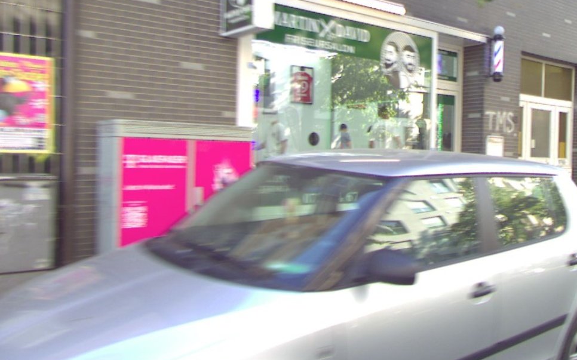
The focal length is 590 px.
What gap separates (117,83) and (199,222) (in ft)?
11.0

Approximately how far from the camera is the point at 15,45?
5.48 meters

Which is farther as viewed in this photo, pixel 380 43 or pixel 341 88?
pixel 341 88

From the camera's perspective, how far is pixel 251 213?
296 cm

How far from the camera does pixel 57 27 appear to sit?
18.6ft

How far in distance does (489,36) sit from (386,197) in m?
7.50

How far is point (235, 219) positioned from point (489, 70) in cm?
748

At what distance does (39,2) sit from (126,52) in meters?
0.85

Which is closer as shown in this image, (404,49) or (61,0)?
(61,0)

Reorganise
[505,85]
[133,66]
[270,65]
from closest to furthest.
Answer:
[133,66] < [505,85] < [270,65]

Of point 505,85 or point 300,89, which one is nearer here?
point 505,85

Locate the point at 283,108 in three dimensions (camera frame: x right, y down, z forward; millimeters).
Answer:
(-87, -1500, 13014)

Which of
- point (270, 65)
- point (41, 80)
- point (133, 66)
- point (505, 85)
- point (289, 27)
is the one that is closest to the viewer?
point (41, 80)

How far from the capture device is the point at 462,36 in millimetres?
9286

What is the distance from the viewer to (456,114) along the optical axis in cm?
944

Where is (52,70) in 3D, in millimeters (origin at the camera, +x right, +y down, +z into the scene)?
(-2121, -959, 5647)

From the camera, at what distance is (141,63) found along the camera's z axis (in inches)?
241

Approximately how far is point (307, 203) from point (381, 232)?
63.5 inches

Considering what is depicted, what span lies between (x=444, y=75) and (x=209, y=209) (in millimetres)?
6976

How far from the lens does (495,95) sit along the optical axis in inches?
369

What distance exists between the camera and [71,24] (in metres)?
5.62

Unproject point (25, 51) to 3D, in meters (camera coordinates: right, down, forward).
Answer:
(-2.30, -1.10, 5.52)

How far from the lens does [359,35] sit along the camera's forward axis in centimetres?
763
